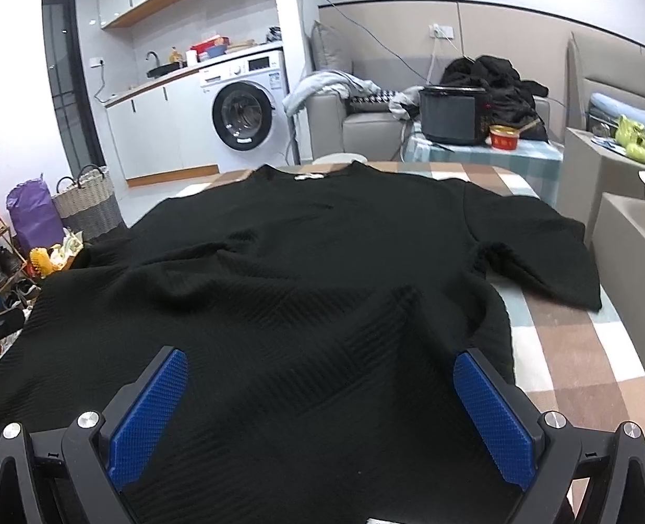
What depth would a depth sensor at the camera report for point x=556, y=84, in m? No need to be exact. Leave out the unit. 2.2
Depth reading at point x=115, y=226, in m? No need to be exact. Leave out the unit. 1.7
Is distance camera to point x=171, y=72 smaller than 5 m? Yes
distance point x=171, y=72 and point x=556, y=84
Give it in m. No need to be exact. Leave out the unit. 3.8
I want to know how far point x=386, y=70 is from the camera. Give it in m. No need to be exact. Leave out the unit. 2.5
From this vantage point, how far off is point x=411, y=316, in m? No need to be exact. Leave out the unit. 0.2
Roughly how far is point x=411, y=316 from point x=347, y=189 in the actual scene, in m? No need to be exact. Leave out the unit. 0.3
How far is point x=217, y=295 from me, looking through this camera, in m? No need to be exact. Leave out the unit. 0.3
